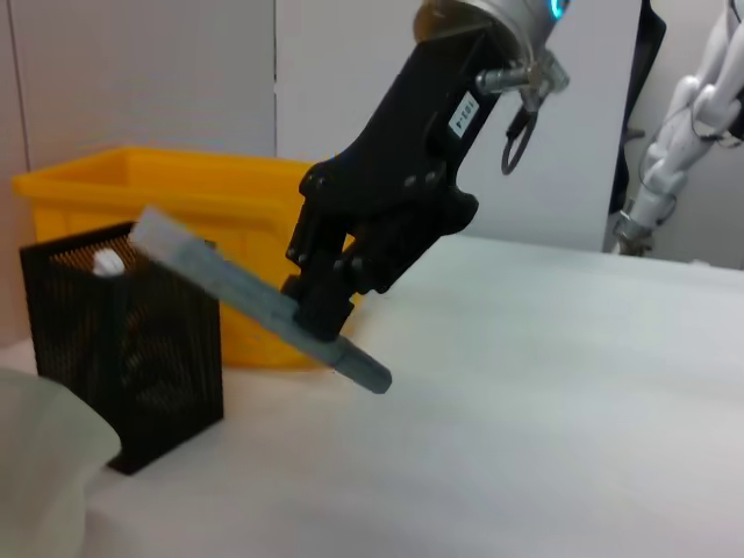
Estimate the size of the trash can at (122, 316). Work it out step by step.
True span ≈ 13.4 cm
Edge pixels: (102, 229), (156, 459)
Apparent span = √((156 − 102)² + (459 − 229)²) = 236 px
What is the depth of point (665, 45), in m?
2.396
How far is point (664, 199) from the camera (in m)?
1.840
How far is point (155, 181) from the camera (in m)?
0.583
